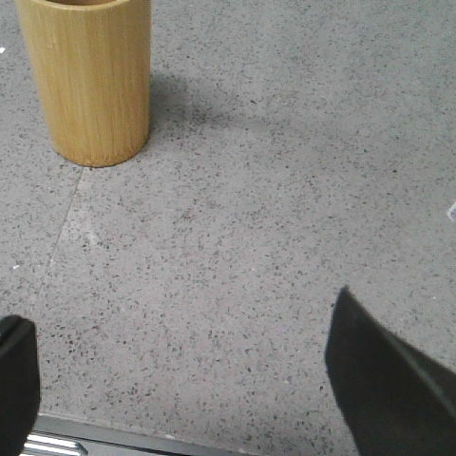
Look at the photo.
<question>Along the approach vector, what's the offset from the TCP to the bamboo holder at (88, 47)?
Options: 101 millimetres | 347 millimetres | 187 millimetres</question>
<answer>187 millimetres</answer>
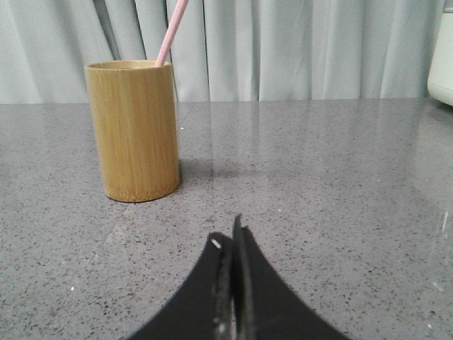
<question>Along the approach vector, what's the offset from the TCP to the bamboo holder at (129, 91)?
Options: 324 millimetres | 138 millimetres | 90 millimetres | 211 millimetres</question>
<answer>211 millimetres</answer>
